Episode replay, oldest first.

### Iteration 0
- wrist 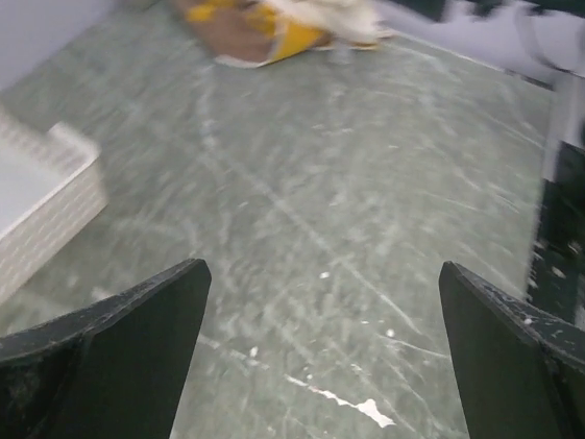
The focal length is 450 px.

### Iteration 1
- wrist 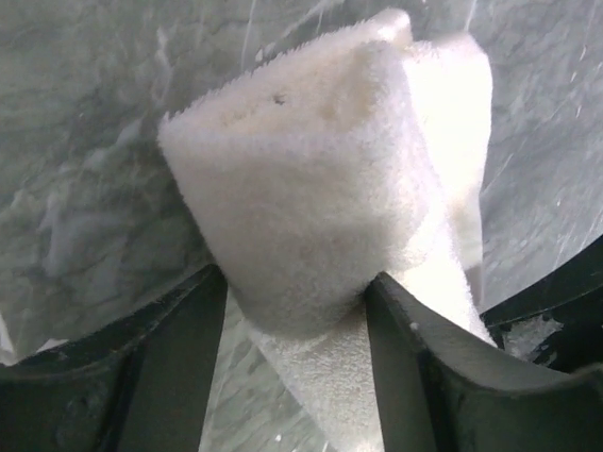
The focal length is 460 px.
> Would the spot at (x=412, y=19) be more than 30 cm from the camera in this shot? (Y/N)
N
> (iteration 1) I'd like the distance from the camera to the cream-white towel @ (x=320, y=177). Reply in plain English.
Maybe 11.2 cm.
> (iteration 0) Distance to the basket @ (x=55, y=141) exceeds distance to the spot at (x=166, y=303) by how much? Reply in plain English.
Something like 37.0 cm.
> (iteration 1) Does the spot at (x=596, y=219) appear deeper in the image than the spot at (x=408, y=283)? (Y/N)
Y
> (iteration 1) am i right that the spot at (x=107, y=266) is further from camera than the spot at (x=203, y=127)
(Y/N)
Y
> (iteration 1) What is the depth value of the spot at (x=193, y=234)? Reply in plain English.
Roughly 14.7 cm.
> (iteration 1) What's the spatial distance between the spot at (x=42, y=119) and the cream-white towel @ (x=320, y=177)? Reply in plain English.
~6.8 cm
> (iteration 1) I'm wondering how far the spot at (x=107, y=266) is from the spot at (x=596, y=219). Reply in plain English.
roughly 41.7 cm
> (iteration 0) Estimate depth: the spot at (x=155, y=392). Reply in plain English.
11.6 cm, roughly.
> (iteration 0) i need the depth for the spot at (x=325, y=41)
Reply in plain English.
It's roughly 71.5 cm from the lens.
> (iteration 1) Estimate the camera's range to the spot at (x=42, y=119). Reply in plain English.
11.1 cm or so.
